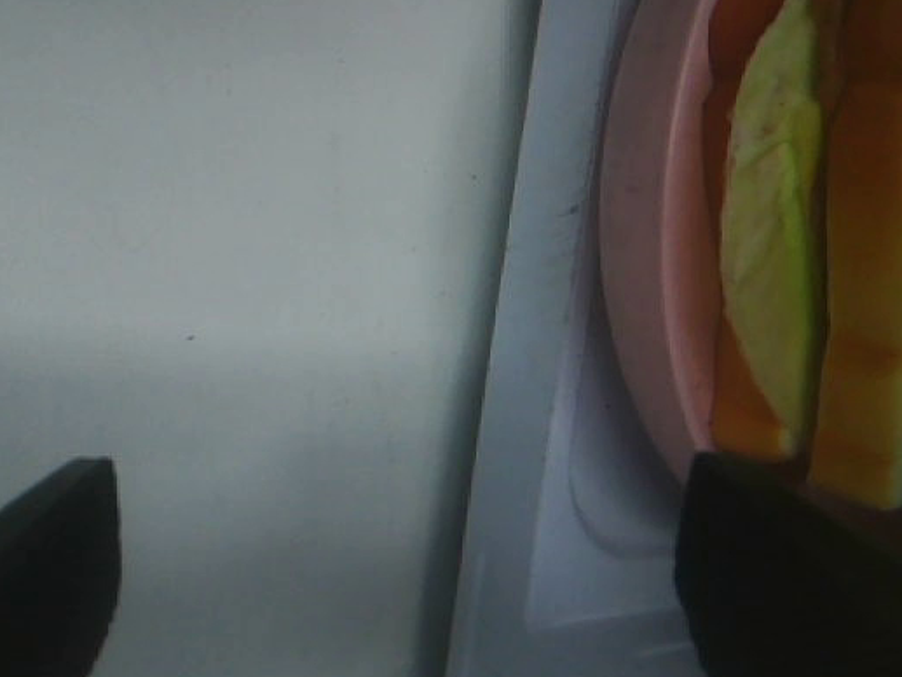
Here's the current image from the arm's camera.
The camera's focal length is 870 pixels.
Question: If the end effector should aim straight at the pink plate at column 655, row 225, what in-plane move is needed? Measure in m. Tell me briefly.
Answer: About 0.061 m to the right and 0.014 m up.

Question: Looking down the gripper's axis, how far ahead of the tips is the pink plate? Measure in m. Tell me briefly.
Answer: Still 0.094 m.

